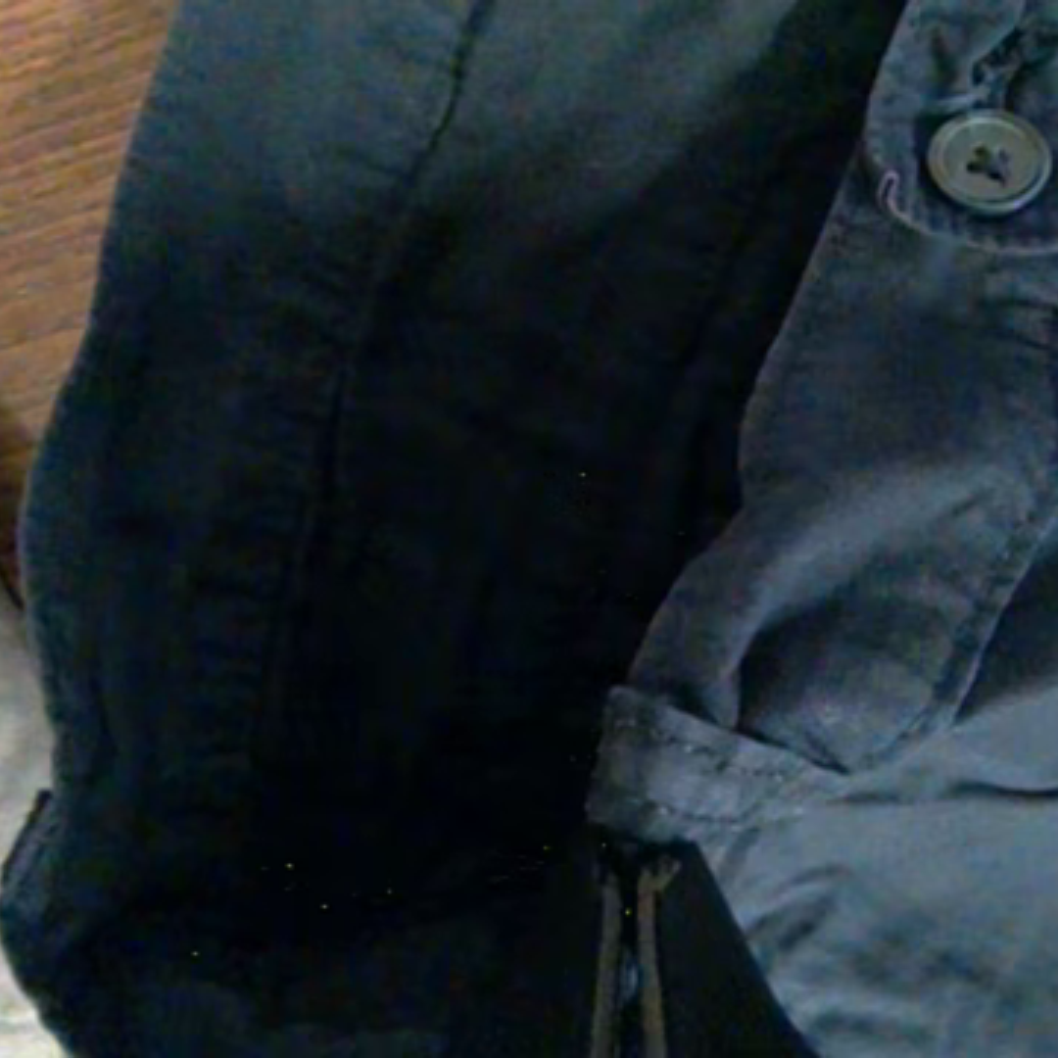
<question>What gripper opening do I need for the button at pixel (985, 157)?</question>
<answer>1.7 centimeters</answer>
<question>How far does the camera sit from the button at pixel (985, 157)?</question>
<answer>14.2 centimeters</answer>
